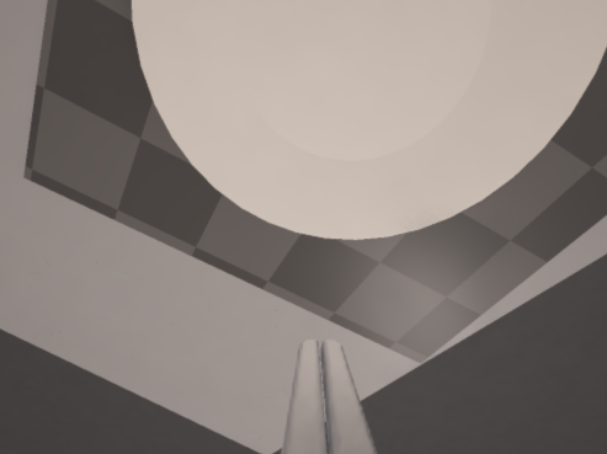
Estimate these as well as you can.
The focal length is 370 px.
Operator: What is the forward (approach-axis) distance from the jaw tips to the plate @ 369,67?
Robot: Estimated 13.0 cm.
Operator: Is the gripper lined up with the point at 331,47 to within 3 cm? Reply YES or NO.
Robot: NO
Operator: What is the forward (approach-axis) distance from the jaw tips to the point at 563,133?
Robot: The point at 563,133: 12.5 cm.
Operator: Please say if the plate @ 369,67 is on the left or right of the tool.
Robot: Right for the plate @ 369,67.
Operator: For alignment with the point at 563,133, is a rightward move of the end effector required? Reply YES or NO.
Robot: YES
Operator: Forward distance along the gripper's pointing direction, fingertips to the point at 331,47?
Robot: The point at 331,47: 13.2 cm.
